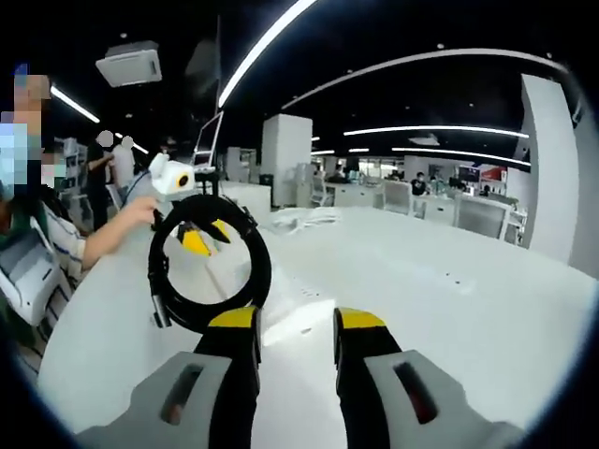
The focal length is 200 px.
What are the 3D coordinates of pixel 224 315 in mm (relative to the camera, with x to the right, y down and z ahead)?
(-40, 49, 94)

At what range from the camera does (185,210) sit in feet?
0.430

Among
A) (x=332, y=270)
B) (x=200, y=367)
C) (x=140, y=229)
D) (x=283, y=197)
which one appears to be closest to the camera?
(x=200, y=367)

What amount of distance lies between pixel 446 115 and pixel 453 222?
3384 mm

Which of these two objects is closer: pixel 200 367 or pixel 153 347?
pixel 200 367

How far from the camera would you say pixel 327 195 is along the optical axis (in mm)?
3393

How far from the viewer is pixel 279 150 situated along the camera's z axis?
4.496 m

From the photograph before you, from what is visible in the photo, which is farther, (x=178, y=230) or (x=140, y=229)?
(x=140, y=229)

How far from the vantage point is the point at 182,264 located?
1.027 ft

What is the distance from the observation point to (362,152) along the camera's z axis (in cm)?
498.1

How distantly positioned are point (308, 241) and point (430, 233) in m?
0.443

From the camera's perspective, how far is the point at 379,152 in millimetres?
4805

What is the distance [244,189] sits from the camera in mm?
2118

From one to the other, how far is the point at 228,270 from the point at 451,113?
14.928 ft

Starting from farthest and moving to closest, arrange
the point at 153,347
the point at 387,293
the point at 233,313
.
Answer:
the point at 387,293, the point at 153,347, the point at 233,313

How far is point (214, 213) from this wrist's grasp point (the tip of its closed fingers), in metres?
0.098

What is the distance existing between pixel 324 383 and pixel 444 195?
3.439 meters

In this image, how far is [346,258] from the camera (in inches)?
14.84

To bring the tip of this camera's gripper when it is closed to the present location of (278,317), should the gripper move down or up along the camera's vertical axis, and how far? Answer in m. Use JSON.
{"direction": "down", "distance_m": 0.037}

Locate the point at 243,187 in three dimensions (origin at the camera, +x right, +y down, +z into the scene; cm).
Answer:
(-59.6, -40.4, 212.1)

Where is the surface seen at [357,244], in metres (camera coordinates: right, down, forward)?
(0.144, 0.049, 0.458)

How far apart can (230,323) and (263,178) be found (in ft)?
16.387

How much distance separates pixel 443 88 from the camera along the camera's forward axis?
6.474 ft

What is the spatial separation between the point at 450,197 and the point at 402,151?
8.348 ft

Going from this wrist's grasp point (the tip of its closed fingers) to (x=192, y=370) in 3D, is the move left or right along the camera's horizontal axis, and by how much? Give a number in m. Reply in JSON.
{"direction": "left", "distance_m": 0.048}

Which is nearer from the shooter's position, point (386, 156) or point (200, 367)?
point (200, 367)

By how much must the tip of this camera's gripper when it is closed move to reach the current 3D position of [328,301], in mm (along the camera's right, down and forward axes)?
(25, 35, 90)
